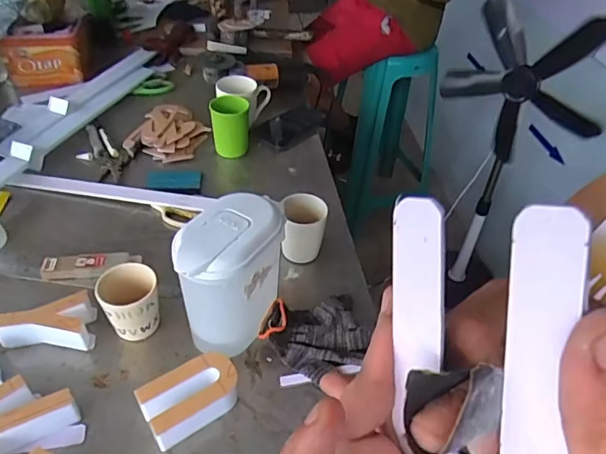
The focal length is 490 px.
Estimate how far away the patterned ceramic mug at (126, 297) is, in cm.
64.8
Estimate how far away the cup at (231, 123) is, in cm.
99.3
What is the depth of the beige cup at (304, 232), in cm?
77.2
